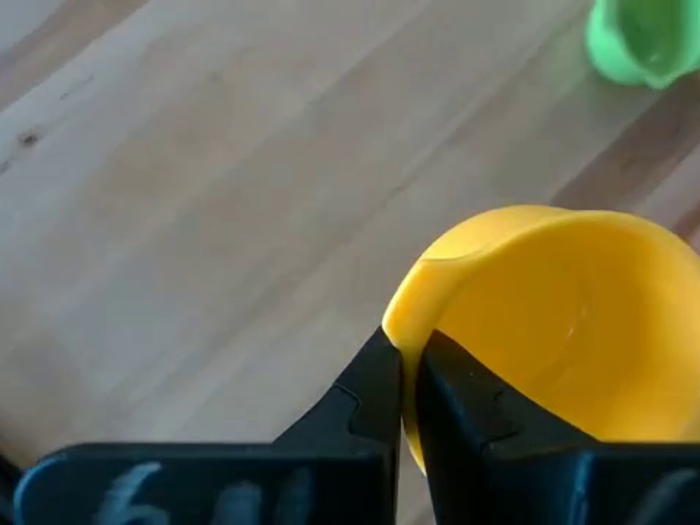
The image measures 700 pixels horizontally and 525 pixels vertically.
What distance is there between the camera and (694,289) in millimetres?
108

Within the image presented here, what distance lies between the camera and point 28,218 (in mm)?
234

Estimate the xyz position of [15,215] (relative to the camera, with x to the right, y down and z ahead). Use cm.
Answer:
(-16.2, -2.3, 23.3)

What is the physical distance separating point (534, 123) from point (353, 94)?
0.112 meters

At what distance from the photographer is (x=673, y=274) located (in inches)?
4.28

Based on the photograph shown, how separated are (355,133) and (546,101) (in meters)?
0.121

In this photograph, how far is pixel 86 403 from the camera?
243 mm

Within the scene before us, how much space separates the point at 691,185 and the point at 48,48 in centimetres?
38.4

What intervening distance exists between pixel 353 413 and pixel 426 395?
0.95 inches

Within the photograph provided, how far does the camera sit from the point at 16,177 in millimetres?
232

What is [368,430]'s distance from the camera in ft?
0.199

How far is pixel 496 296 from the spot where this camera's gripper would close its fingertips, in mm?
32

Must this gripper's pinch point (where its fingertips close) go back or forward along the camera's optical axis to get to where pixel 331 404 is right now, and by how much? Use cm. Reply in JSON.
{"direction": "back", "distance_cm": 4.1}

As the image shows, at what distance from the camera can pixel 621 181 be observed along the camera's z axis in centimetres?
29.5

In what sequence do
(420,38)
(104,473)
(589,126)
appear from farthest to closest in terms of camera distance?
(589,126)
(420,38)
(104,473)

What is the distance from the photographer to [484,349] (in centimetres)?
12.8

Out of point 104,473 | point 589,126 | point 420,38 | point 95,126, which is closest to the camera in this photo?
point 104,473

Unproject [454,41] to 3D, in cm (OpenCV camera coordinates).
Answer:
(6.0, -12.7, 26.9)

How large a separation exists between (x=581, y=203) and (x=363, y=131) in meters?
0.144

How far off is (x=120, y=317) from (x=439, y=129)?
20.0 cm

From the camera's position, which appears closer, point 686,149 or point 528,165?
point 528,165

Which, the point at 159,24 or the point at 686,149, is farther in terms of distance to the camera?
the point at 686,149

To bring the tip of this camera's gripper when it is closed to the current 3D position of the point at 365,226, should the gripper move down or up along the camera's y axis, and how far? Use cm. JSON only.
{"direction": "up", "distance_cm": 4.0}

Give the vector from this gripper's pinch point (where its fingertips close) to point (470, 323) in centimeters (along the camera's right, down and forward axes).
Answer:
(1.8, -0.4, 1.6)

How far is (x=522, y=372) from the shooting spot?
13.2cm

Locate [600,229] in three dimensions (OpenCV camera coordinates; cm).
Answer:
(5.7, -0.7, 10.5)

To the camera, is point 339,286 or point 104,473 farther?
point 339,286
